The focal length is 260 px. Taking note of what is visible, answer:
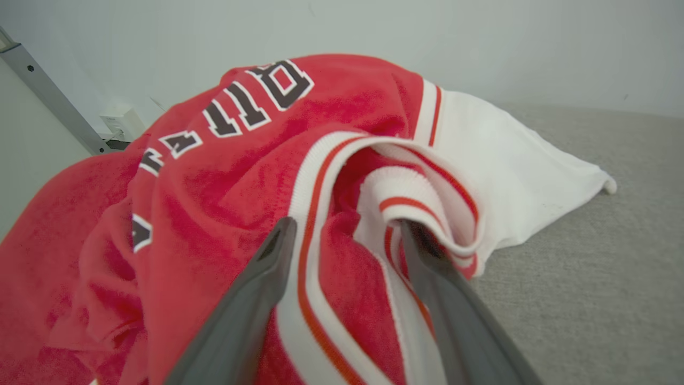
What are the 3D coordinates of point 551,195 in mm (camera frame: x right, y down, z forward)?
(109, 5, 133)

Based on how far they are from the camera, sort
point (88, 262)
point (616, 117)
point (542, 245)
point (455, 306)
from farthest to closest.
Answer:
point (616, 117) → point (542, 245) → point (88, 262) → point (455, 306)

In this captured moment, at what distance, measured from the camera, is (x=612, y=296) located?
0.100 meters

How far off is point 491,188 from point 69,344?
7.70 inches

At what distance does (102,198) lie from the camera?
135 mm

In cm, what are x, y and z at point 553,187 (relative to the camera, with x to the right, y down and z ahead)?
(11.3, 0.1, 13.6)

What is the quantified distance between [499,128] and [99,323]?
21.2 centimetres

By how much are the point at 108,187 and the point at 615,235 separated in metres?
0.255

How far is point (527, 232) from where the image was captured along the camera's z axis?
121 mm

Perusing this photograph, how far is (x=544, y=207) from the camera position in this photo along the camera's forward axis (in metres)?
0.129

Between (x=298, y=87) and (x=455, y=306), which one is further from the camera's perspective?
(x=298, y=87)

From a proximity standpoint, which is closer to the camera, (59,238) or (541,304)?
(541,304)

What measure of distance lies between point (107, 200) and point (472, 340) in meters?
0.172

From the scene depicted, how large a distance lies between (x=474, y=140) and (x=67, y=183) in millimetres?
232

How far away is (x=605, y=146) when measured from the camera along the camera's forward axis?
0.524 feet

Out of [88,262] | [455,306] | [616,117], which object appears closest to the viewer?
[455,306]

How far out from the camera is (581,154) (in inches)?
6.14

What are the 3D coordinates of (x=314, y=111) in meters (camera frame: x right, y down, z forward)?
(-0.011, -0.032, 0.116)

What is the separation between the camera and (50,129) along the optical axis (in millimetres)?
585

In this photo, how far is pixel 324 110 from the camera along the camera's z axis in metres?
0.117

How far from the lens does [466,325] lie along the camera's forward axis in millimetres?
64

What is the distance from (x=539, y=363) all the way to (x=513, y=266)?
37 mm

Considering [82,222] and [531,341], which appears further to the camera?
[82,222]
